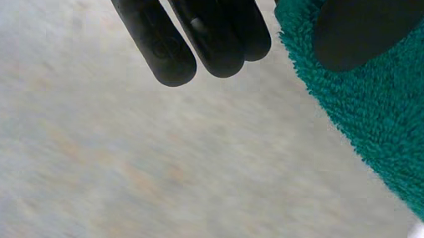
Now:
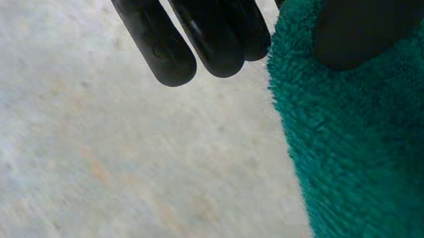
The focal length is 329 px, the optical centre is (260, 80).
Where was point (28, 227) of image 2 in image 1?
[0, 207]
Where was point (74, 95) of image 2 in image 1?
[36, 76]
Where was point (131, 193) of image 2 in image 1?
[104, 166]
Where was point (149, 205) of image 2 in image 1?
[123, 176]
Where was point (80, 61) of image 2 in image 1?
[40, 42]
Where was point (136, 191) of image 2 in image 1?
[109, 164]
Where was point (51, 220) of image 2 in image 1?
[24, 198]
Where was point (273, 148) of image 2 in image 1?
[237, 115]
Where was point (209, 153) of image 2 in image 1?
[178, 123]
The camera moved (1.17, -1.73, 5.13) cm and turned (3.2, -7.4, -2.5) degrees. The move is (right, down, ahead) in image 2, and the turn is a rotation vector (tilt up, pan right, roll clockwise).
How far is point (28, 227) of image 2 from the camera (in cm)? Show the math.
In image 1: (0, 207)
Lens distortion: small
Corrected for the turn = (0, 207) rotated by (-3.2, 7.4, 2.5) degrees = (53, 206)
Shift in x = 53 − 28 = 25 px
Pixels from centre = 53 − 260 = -207 px
Depth = (focal length × move right − pixels from centre × move ahead) ÷ shift = (329 × 1.17 − (-207) × 5.13) ÷ 25 = (384.93 − (-1061.91)) ÷ 25 = 1446.84 ÷ 25 = 57.9 cm
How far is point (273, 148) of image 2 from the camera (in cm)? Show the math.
In image 1: (237, 115)
Lens distortion: small
Corrected for the turn = (237, 115) rotated by (-3.2, 7.4, 2.5) degrees = (278, 134)
Shift in y = 134 − 148 = -14 px
Pixels from centre = 134 − 80 = 54 px
Depth = (focal length × move down − pixels from centre × move ahead) ÷ shift = (329 × (-1.73) − 54 × 5.13) ÷ (-14) = (-569.17 − 277.02) ÷ (-14) = -846.19 ÷ (-14) = 60.4 cm
